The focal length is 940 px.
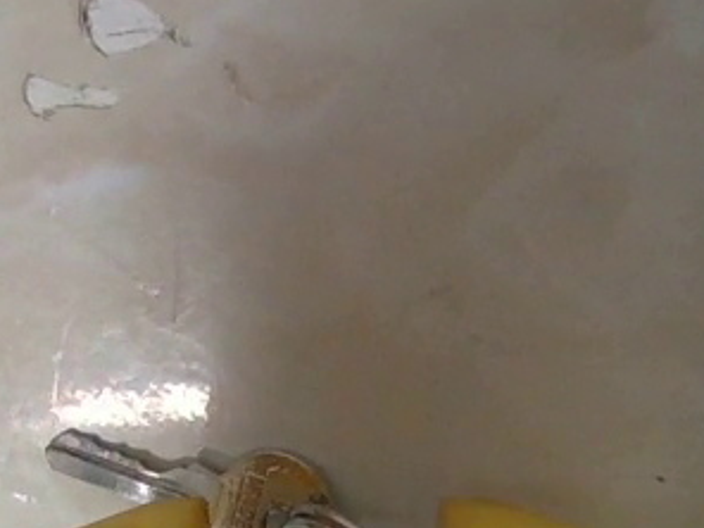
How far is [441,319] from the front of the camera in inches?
3.64

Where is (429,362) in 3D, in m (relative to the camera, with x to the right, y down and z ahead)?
(0.008, 0.010, 0.094)

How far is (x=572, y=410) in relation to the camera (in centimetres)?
9.2

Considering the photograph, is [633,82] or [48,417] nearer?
[633,82]

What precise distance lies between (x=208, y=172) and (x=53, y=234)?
2.0cm

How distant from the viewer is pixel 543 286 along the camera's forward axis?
0.292 feet

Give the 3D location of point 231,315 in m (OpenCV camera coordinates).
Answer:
(-0.012, 0.005, 0.097)

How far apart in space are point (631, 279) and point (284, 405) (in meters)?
0.04

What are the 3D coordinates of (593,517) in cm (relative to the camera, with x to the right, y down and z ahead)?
(2.4, 2.5, 9.6)

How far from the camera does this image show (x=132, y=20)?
0.293 ft

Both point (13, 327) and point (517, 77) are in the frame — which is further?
point (13, 327)

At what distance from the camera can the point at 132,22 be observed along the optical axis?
0.293 feet

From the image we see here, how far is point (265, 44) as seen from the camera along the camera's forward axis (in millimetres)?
87

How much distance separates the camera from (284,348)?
0.319 ft

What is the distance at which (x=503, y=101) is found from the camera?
8.4cm

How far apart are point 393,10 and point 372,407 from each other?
0.04m

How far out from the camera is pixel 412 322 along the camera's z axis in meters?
0.09
